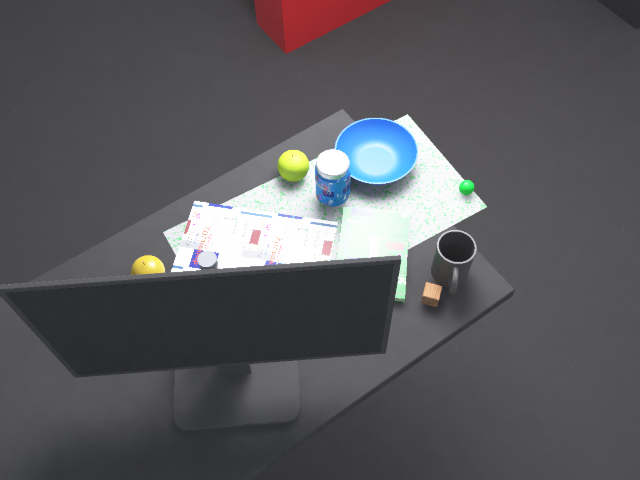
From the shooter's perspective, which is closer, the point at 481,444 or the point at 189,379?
the point at 189,379

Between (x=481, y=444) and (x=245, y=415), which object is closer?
(x=245, y=415)

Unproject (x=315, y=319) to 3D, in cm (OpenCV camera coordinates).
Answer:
(-0.7, 11.7, 104.1)

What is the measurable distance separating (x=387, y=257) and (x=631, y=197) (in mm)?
1789

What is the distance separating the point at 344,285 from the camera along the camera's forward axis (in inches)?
37.56

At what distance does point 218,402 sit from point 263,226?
0.368m

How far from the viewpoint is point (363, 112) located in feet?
8.575

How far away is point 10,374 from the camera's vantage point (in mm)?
1257

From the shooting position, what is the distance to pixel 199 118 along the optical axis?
261.2cm

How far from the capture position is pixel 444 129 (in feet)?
8.418

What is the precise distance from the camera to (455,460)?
6.430 ft

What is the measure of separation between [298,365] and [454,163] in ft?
4.660

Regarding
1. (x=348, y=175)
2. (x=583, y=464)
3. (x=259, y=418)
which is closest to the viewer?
(x=259, y=418)

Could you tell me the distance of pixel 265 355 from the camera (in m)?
1.146

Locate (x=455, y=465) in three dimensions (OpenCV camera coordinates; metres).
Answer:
(0.375, 0.624, 1.953)

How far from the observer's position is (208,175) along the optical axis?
247.7cm

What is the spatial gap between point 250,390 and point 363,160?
0.544m

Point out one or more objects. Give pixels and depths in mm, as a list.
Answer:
- cube (431,294): 1290 mm
- bowl (378,150): 1496 mm
